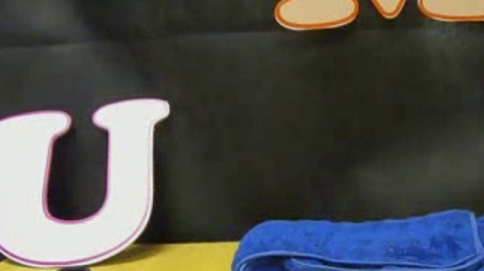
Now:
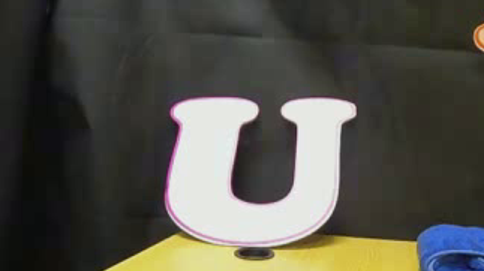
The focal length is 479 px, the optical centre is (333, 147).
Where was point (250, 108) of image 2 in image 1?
[62, 120]
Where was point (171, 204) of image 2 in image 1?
out of view
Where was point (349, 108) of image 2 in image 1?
[162, 107]
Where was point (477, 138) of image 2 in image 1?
[296, 123]
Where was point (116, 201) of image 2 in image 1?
out of view
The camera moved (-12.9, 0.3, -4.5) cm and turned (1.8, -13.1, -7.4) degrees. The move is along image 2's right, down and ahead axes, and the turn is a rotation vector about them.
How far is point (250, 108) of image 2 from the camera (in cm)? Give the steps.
Same point in image 1: (62, 120)
Lens distortion: too large to triangulate
Depth by eye ~ 86.5 cm
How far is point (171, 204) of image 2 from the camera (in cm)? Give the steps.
Same point in image 1: out of view, so can't triangulate
Depth by eye ~ 73.4 cm
